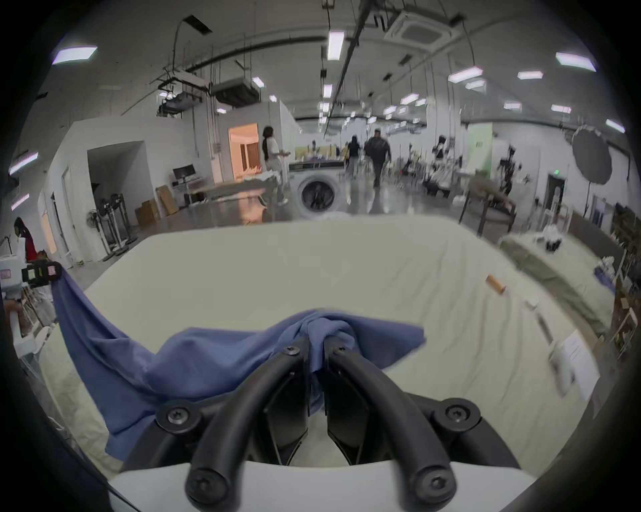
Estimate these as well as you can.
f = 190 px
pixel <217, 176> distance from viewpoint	223.1in
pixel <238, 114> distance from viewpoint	198.7in
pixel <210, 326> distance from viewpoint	15.1in
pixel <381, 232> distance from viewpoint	30.9in
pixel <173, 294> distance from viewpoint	18.7in
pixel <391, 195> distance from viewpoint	159.7in
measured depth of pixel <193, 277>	22.0in
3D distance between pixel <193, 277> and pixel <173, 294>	4.0in
